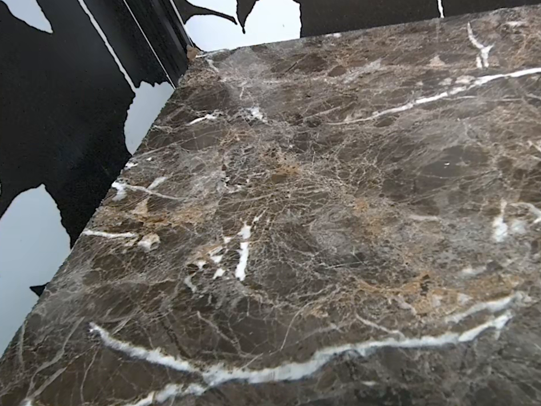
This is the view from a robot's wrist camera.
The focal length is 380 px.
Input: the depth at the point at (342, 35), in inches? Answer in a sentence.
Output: Measured from the camera, the point at (342, 35) is 15.2 in away.
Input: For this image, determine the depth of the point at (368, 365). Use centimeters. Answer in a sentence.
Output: The camera is separated from the point at (368, 365) by 16.9 cm.
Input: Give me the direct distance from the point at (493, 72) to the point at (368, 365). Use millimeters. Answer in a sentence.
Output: The 3D distance between the point at (493, 72) and the point at (368, 365) comes to 231 mm.
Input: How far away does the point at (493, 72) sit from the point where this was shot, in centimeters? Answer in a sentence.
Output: The point at (493, 72) appears at a camera distance of 27.0 cm.
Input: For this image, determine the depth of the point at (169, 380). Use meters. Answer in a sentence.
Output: From where the picture was taken, the point at (169, 380) is about 0.204 m away.
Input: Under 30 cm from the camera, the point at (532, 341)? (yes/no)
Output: yes
